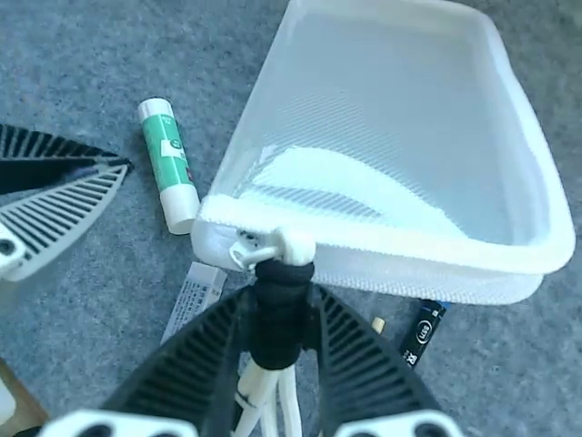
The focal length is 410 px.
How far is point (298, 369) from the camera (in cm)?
20.7
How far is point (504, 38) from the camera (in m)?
0.267
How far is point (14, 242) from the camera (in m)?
0.124
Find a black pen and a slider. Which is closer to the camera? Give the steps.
Black pen: pixel (424, 332), depth: about 20.3 cm
Slider: pixel (279, 244), depth: about 12.0 cm
Compare the depths: 12.0 < 20.3
Answer: slider
